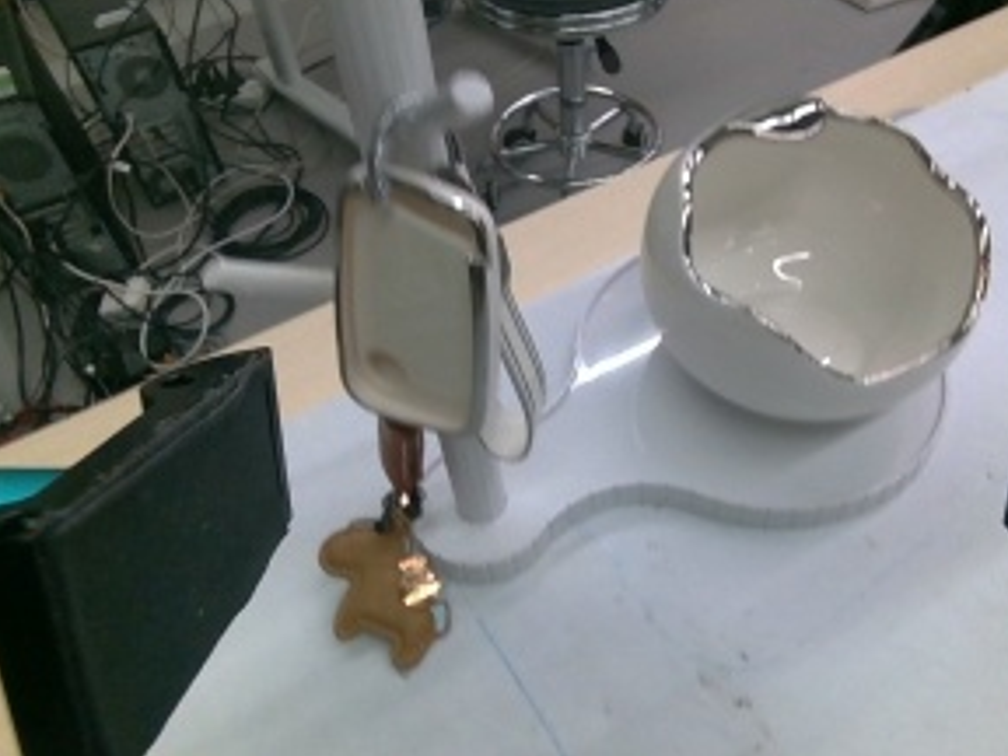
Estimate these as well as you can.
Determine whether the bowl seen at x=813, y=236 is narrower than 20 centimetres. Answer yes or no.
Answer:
yes
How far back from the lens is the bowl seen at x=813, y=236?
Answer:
34.9 centimetres
